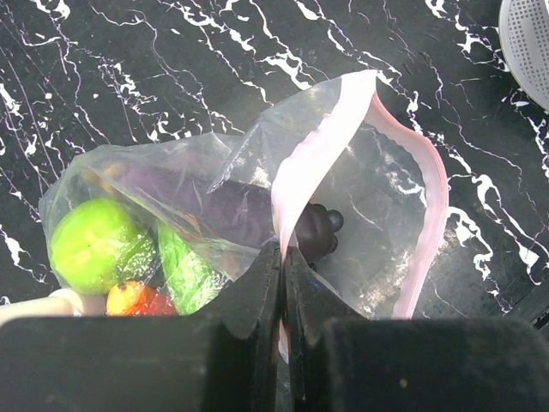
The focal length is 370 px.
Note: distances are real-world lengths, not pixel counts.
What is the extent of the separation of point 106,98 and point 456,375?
1.337 ft

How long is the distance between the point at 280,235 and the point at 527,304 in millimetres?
309

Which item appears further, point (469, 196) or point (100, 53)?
point (100, 53)

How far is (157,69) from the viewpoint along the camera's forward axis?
1.223 feet

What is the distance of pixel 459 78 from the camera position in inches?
13.75

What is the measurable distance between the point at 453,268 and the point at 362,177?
118 millimetres

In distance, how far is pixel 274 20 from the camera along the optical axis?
1.210ft

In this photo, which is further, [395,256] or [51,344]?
[395,256]

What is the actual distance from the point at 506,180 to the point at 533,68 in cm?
10.9

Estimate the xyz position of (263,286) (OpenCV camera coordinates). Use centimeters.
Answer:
(-0.3, 2.1, 9.7)

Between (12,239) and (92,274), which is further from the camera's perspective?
(12,239)

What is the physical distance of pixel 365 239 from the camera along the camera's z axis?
34.2cm

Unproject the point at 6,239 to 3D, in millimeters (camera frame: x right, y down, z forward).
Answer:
(-262, 32, 368)

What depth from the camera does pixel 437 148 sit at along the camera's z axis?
345 millimetres

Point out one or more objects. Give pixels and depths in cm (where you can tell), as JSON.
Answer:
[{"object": "clear zip-top bag", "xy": [214, 190]}, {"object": "green fruit", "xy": [94, 245], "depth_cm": 29.7}]

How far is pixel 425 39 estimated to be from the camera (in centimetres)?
35.5

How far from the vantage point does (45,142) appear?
0.374m

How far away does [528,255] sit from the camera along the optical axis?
0.329m
